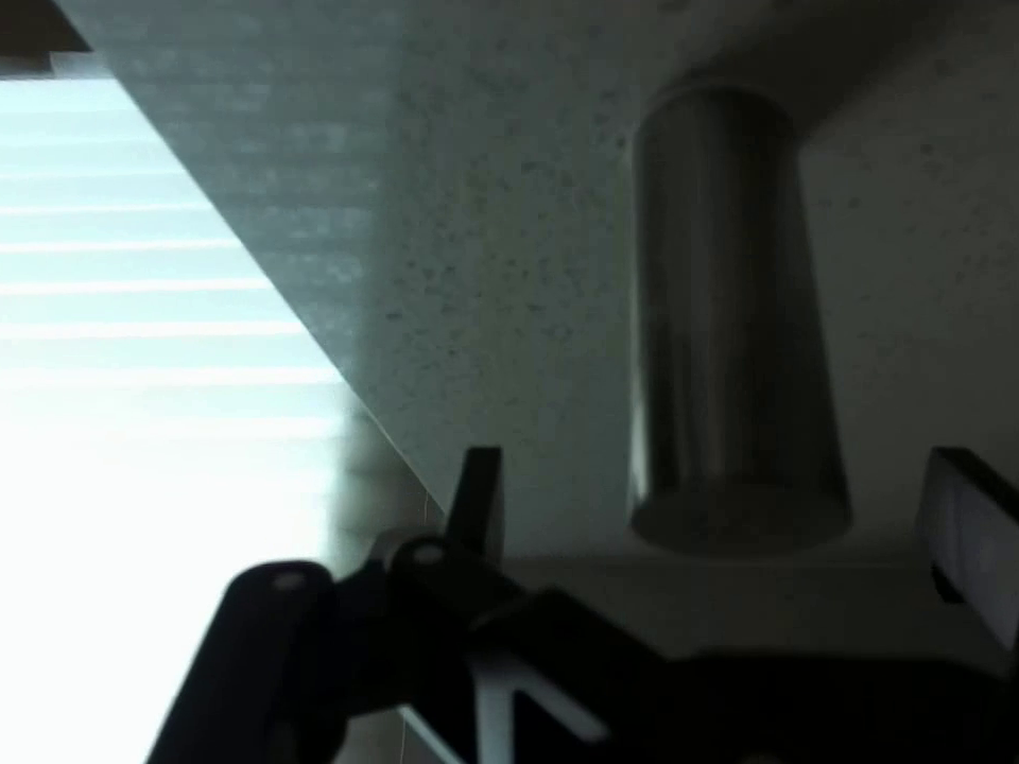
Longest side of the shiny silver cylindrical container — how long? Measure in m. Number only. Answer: 0.083
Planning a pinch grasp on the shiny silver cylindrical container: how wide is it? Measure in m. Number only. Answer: 0.031
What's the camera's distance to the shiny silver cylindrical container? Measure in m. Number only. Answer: 0.111
